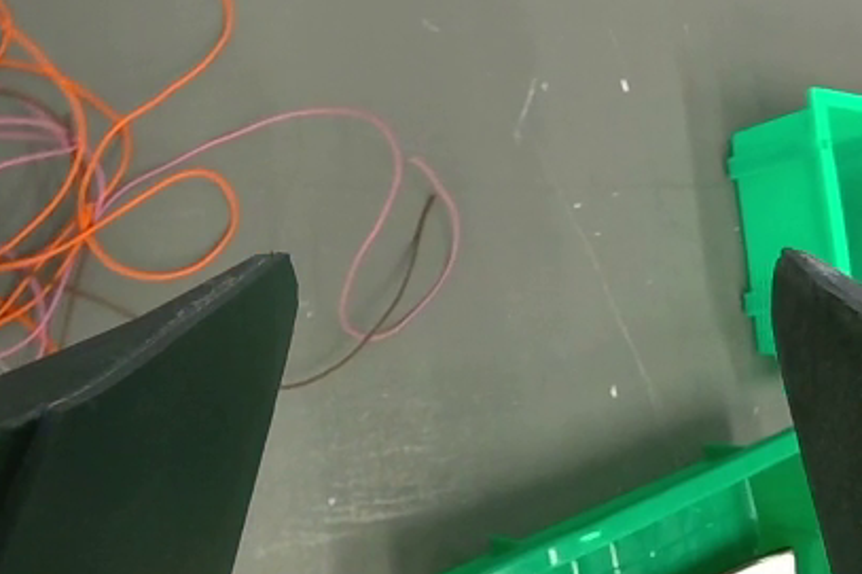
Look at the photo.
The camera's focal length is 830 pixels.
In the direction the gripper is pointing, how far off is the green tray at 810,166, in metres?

0.241m

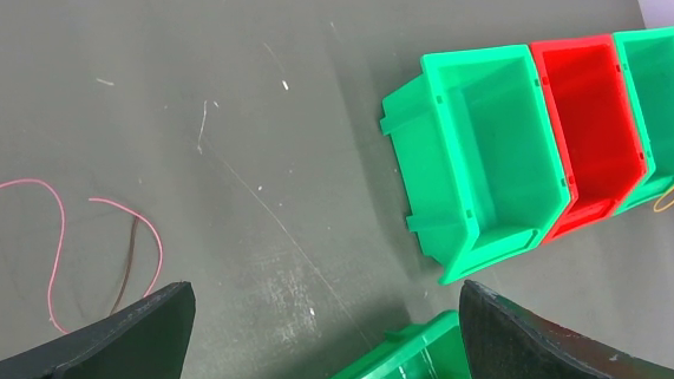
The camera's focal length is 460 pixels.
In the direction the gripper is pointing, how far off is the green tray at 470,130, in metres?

0.294m

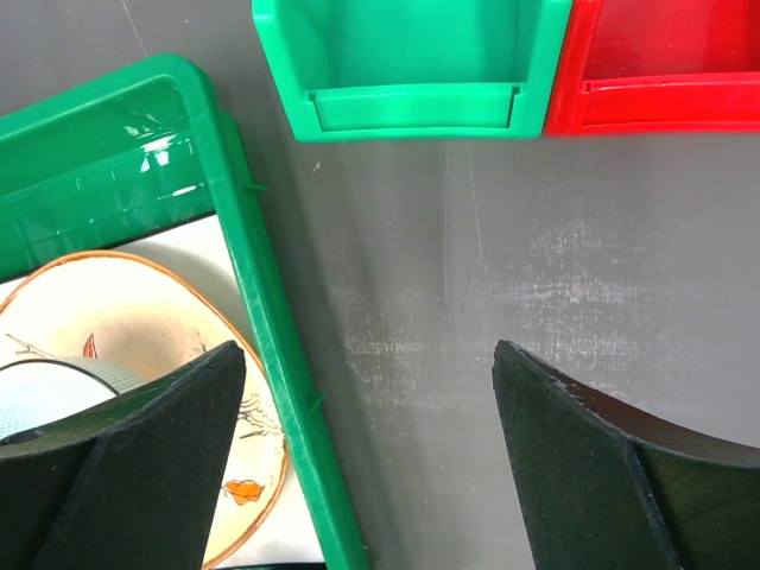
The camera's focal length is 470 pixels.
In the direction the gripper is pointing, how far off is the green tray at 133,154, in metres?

0.163m

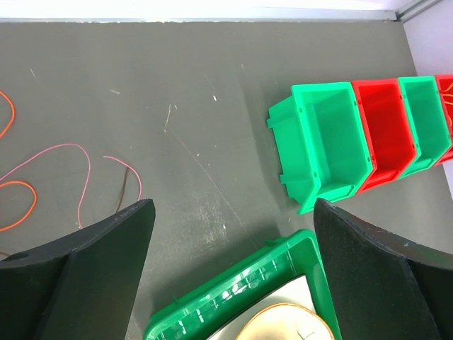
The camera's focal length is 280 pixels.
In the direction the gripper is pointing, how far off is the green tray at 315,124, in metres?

0.293m

